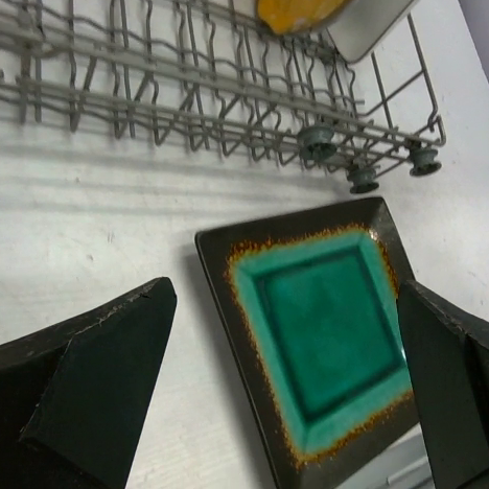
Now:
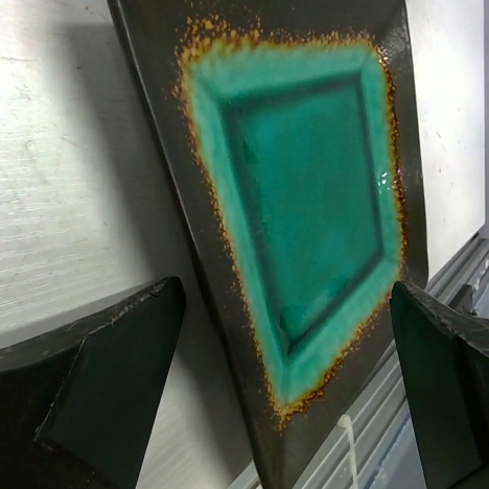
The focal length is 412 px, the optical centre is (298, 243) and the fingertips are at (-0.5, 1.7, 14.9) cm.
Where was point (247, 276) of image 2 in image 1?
[269, 363]
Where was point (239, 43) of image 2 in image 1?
[260, 248]
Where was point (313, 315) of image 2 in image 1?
[328, 398]
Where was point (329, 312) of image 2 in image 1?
[344, 400]
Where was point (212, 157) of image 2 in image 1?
[245, 301]
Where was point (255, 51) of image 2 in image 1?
[270, 250]
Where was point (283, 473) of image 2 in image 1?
out of view
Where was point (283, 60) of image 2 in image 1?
[290, 250]
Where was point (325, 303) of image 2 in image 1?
[339, 392]
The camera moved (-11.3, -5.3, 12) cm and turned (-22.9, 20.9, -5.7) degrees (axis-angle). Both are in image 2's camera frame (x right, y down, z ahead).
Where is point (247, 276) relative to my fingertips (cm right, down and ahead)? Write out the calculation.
In image 1: (269, 363)
Lens distortion: small
Without the rotation = (269, 363) rotated by (22.9, -20.9, 5.7) degrees = (104, 185)
Parallax in x = 104 - 247 = -143 px
Pixels from centre = 104 - 298 = -194 px
Depth = (focal length * move right - pixels from centre * move ahead) / parallax = (412 * (-11.3) - (-194) * 12) / (-143) = (-4655.6 - (-2328)) / (-143) = -2327.6 / (-143) = 16.3 cm
Right of the camera = (x - centre x) * depth / focal length = (247 - 298) * 16.3 / 412 = -2.0 cm
Down from the camera = (y - centre y) * depth / focal length = (276 - 243) * 16.3 / 412 = 1.3 cm
From the fingertips = (right, down, depth) - fingertips = (-2.0, 1.3, 16.3) - (-0.5, 1.7, 14.9) = (-1.5, -0.4, 1.4) cm
Would closing now pinch that exact spot? maybe
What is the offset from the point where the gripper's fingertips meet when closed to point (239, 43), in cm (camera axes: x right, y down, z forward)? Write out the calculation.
In image 1: (260, 248)
Lens distortion: small
Without the rotation = (260, 248) rotated by (22.9, -20.9, 5.7) degrees = (91, 50)
Parallax in x = 91 - 239 = -148 px
Pixels from centre = 91 - 298 = -207 px
Depth = (focal length * move right - pixels from centre * move ahead) / parallax = (412 * (-11.3) - (-207) * 12) / (-148) = (-4655.6 - (-2484)) / (-148) = -2171.6 / (-148) = 14.7 cm
Right of the camera = (x - centre x) * depth / focal length = (239 - 298) * 14.7 / 412 = -2.1 cm
Down from the camera = (y - centre y) * depth / focal length = (43 - 243) * 14.7 / 412 = -7.1 cm
From the fingertips = (right, down, depth) - fingertips = (-2.1, -7.1, 14.7) - (-0.5, 1.7, 14.9) = (-1.6, -8.8, -0.2) cm
Would closing now pinch that exact spot? no
